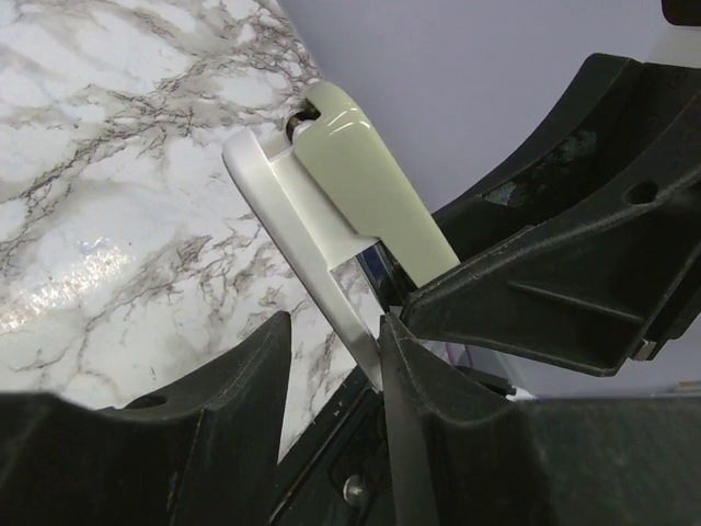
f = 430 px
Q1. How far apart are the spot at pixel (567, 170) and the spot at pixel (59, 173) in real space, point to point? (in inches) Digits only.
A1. 14.2

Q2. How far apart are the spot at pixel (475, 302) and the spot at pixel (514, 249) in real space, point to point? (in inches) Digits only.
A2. 0.8

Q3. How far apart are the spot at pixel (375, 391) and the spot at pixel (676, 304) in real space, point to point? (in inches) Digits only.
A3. 15.2

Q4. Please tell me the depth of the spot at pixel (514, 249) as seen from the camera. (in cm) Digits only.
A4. 13.4

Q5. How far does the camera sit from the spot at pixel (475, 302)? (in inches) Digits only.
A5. 5.5

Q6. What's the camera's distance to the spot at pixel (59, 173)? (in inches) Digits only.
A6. 13.2

